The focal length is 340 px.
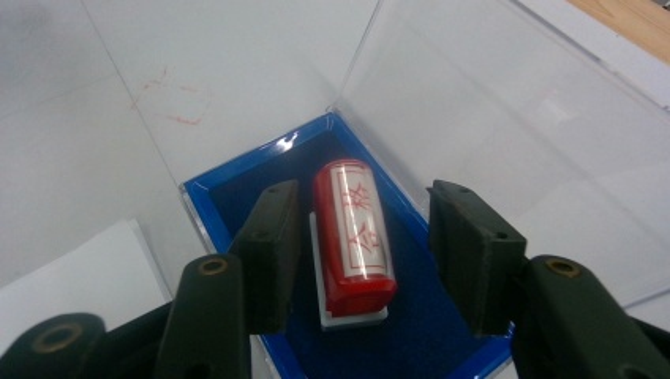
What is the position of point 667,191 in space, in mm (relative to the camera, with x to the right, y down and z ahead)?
(175, 2, 180)

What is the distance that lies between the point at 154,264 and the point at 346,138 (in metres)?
0.107

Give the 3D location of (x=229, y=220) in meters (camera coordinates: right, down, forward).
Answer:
(-0.045, 0.014, 0.149)

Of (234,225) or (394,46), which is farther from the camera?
(394,46)

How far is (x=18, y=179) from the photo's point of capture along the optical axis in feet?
0.573

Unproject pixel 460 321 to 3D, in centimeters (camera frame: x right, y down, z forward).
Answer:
(4.9, 5.1, 13.2)

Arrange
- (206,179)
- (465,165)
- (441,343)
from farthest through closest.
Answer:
(465,165) → (206,179) → (441,343)

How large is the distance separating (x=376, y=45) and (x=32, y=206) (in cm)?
21.3

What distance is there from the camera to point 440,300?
0.135m

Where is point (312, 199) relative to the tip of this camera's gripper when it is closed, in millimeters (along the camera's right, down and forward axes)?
(-19, -2, 44)

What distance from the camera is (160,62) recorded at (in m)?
0.215

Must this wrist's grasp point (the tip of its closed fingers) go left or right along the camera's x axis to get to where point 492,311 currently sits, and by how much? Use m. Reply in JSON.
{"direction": "right", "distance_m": 0.026}

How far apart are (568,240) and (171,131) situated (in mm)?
213

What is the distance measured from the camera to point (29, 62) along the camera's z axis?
8.36 inches

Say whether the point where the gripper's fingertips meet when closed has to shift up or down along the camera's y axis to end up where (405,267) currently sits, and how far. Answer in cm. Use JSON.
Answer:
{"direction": "down", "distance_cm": 2.6}

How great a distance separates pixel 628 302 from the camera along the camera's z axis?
0.501 ft

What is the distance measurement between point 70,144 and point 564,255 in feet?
0.854

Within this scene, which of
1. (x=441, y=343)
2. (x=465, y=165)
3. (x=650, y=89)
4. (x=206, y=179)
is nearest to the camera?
(x=441, y=343)

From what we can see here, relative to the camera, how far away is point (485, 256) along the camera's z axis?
71 mm

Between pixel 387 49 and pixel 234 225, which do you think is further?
pixel 387 49

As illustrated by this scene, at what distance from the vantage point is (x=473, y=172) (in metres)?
0.183

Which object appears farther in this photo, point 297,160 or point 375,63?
point 375,63

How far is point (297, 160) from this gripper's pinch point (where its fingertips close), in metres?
0.062

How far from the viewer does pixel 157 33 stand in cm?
22.7

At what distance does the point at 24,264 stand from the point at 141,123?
0.086m

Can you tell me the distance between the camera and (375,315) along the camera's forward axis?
4.88 inches

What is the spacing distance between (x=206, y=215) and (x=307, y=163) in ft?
0.169
